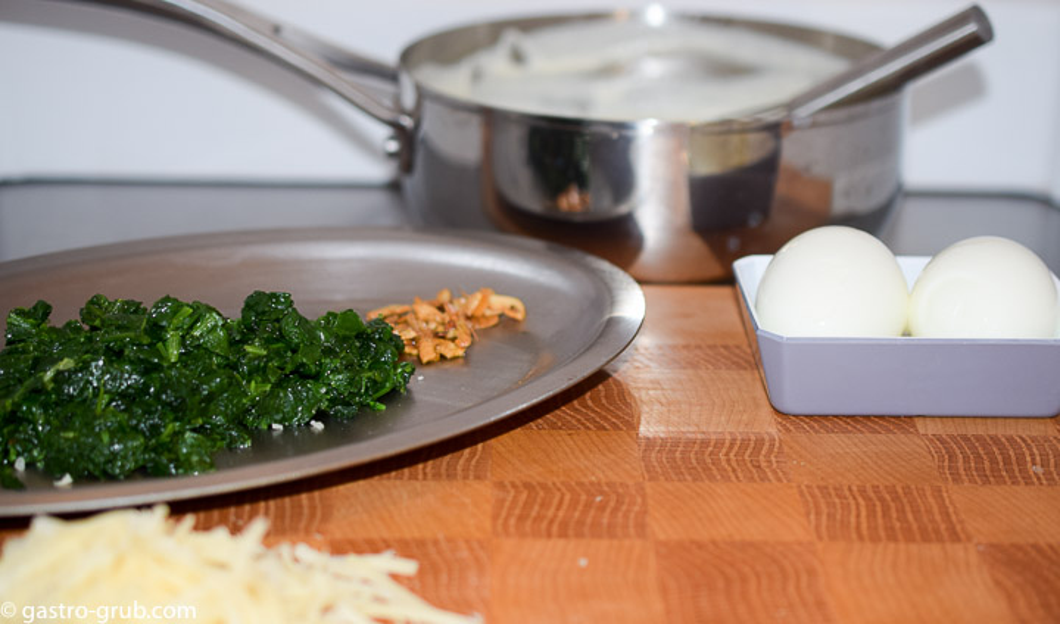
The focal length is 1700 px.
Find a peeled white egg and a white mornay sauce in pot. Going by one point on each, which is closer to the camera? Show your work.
Peeled white egg: at (834, 287), depth: about 51.3 cm
White mornay sauce in pot: at (635, 72), depth: about 69.9 cm
Depths: 51.3 < 69.9
Answer: peeled white egg
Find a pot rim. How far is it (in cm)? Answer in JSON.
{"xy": [641, 15], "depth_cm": 70.6}
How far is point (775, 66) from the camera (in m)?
0.69
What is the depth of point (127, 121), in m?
0.74
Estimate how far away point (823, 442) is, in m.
0.51
